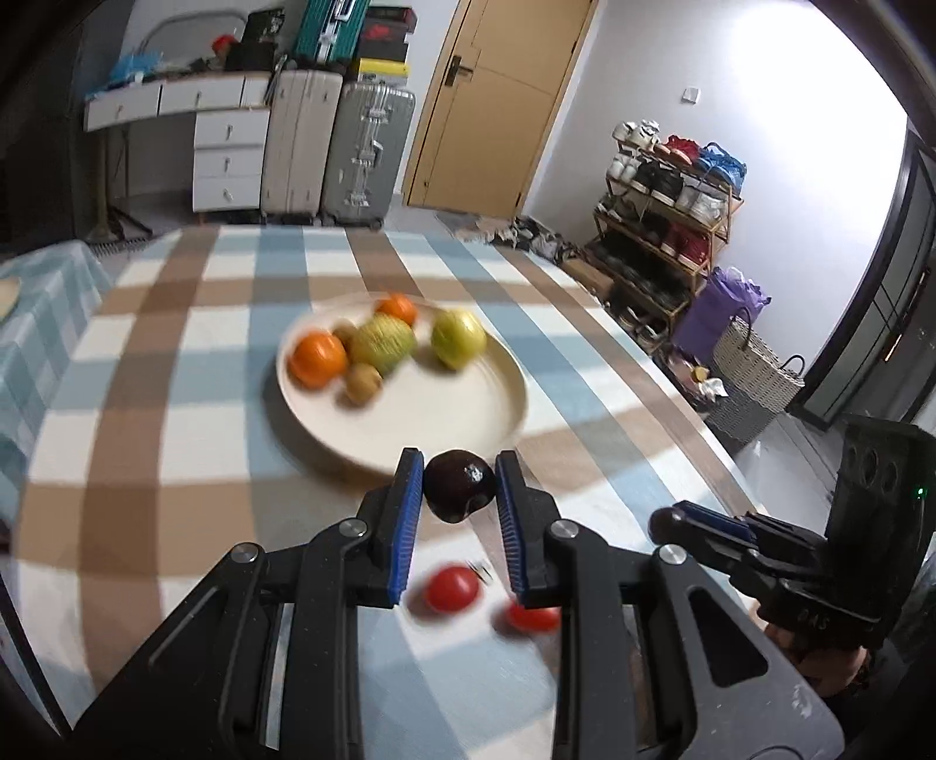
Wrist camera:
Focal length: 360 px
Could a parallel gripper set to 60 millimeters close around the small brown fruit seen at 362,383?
yes
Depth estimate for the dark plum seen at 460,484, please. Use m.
About 0.117 meters from the camera.
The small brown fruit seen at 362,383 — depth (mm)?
246 millimeters.
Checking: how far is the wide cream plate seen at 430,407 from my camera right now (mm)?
Estimated at 280 millimeters.
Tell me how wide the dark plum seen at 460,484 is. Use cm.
Around 2.5 centimeters, I'd say.
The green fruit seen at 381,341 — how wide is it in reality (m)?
The green fruit seen at 381,341: about 0.046 meters.
